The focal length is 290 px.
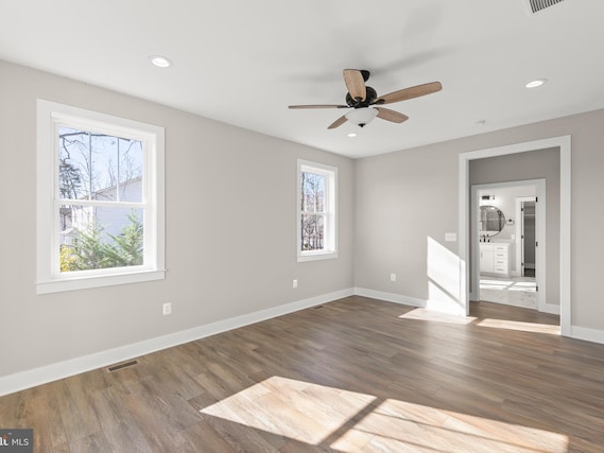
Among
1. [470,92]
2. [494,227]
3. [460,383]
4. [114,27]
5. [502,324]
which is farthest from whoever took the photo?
[494,227]

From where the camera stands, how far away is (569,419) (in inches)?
81.5

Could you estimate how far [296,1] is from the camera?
1.79 m

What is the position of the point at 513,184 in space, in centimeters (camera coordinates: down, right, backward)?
(-71, 352, -490)

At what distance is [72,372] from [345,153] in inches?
190

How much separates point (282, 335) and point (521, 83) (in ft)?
12.1

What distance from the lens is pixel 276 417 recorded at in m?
2.09

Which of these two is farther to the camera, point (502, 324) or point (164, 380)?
point (502, 324)

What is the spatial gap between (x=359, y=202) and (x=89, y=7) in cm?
478

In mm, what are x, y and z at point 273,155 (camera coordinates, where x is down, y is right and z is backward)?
(-1077, -435, -4418)

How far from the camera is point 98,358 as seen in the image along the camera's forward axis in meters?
2.77

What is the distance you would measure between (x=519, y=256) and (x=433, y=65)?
7637mm

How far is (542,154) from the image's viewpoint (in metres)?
4.65

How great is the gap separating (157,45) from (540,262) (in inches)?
232

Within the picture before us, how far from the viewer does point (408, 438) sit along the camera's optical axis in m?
1.88

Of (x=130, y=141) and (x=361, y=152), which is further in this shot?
(x=361, y=152)

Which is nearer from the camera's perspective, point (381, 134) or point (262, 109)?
point (262, 109)

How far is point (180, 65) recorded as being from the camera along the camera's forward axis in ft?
8.16

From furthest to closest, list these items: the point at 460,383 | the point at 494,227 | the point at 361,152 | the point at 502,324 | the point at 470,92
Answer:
1. the point at 494,227
2. the point at 361,152
3. the point at 502,324
4. the point at 470,92
5. the point at 460,383

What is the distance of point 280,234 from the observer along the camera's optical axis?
4.52 meters

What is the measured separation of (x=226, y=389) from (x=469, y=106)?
3.85 metres

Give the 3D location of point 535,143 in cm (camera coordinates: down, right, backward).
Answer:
(-109, 308, -388)

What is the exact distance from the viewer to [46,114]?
8.34ft
